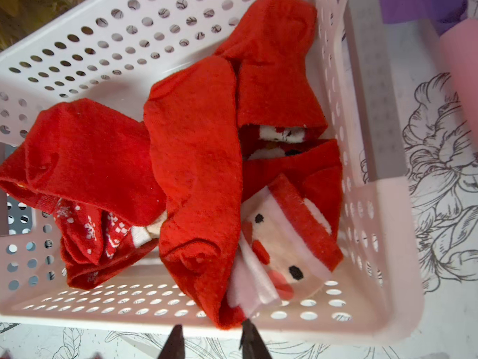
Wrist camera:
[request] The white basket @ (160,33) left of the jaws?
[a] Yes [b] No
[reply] a
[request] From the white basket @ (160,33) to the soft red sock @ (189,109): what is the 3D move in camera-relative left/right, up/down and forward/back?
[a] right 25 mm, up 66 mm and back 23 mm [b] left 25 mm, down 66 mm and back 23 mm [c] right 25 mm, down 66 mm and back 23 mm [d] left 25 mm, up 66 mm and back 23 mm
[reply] c
